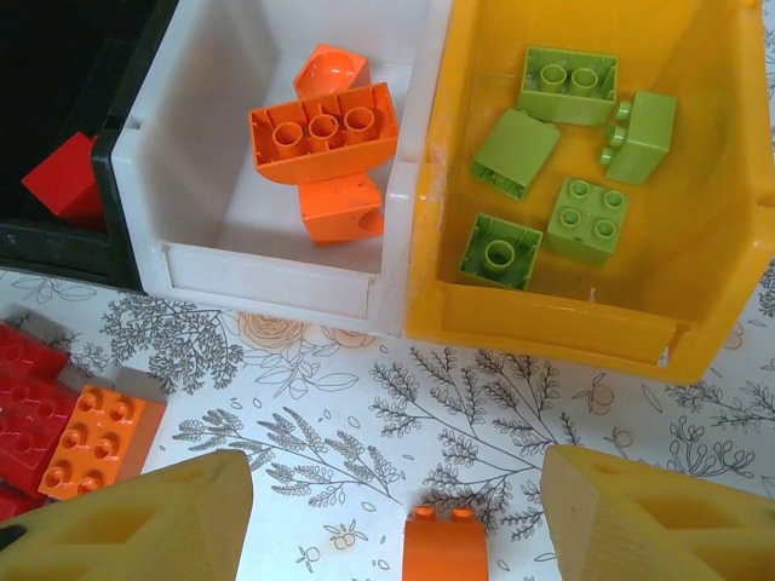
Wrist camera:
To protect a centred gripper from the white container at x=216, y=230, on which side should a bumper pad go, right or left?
left
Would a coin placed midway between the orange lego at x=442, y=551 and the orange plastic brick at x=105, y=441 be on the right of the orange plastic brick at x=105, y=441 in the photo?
yes
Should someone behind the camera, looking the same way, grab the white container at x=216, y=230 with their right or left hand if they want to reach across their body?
right
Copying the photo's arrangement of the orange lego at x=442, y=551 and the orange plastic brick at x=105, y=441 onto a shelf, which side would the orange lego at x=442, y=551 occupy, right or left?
right
